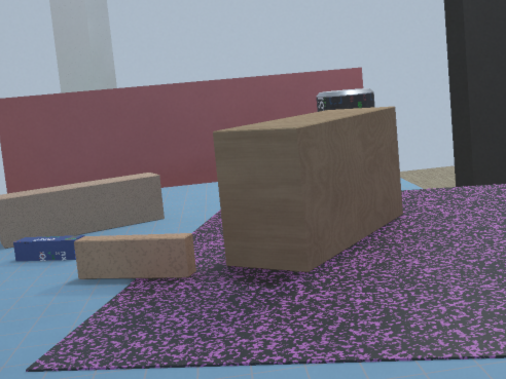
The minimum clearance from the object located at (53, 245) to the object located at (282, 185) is 6.2 inches.
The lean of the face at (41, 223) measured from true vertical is 0°.
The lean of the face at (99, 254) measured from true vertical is 0°.
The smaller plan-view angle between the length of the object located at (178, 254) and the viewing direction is 71°.
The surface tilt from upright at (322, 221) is 0°.
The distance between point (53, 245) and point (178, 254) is 6.3 inches.
